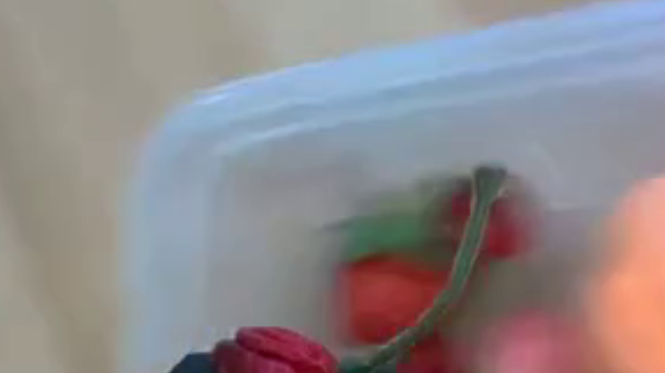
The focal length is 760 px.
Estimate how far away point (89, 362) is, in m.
0.275
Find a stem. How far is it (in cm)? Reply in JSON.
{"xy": [490, 177], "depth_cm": 21.5}
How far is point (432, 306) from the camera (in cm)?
20.8
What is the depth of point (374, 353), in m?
0.213
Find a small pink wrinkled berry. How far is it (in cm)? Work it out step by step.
Location: (531, 367)
Endpoints: (478, 370), (580, 370)
Size in the image = 580 − 478 = 102 px
Real size ≈ 2.5 cm
Distance = focal length × real size ÷ size in the image = 760 × 2.5 ÷ 102 = 18.6 cm
